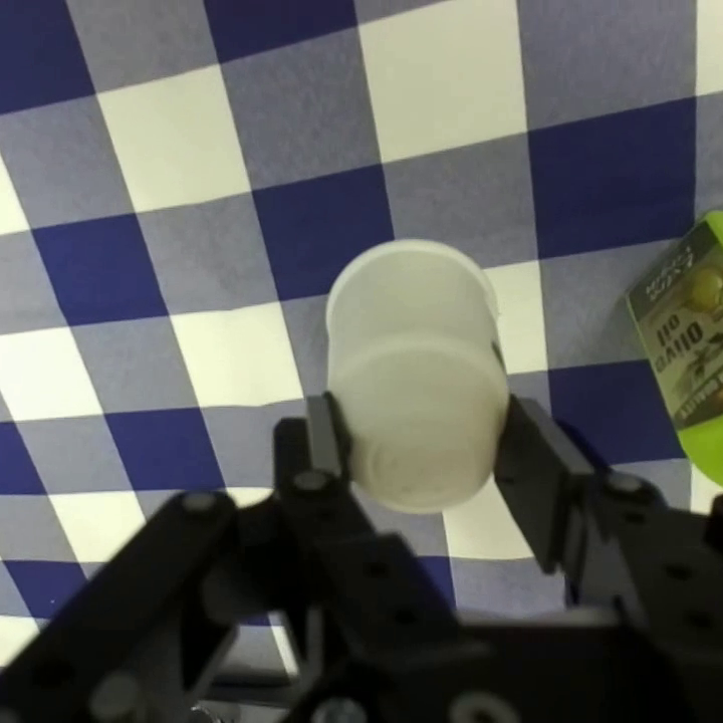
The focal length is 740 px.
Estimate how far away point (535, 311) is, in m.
0.25
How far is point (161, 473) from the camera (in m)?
0.32
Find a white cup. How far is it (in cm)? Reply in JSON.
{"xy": [417, 383], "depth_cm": 14.8}
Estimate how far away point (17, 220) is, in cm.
27.5
